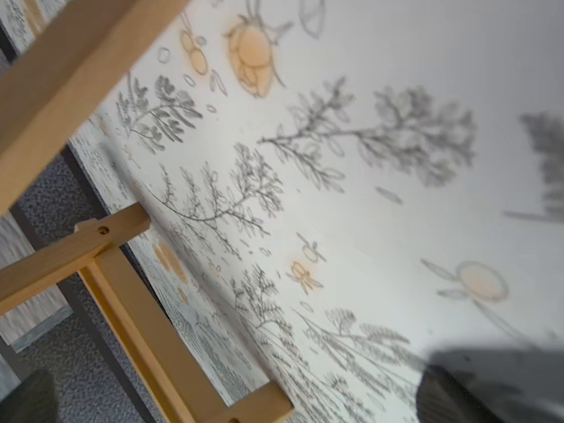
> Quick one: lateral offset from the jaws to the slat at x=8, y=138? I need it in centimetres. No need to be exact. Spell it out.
six centimetres left
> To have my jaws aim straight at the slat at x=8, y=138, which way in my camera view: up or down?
up
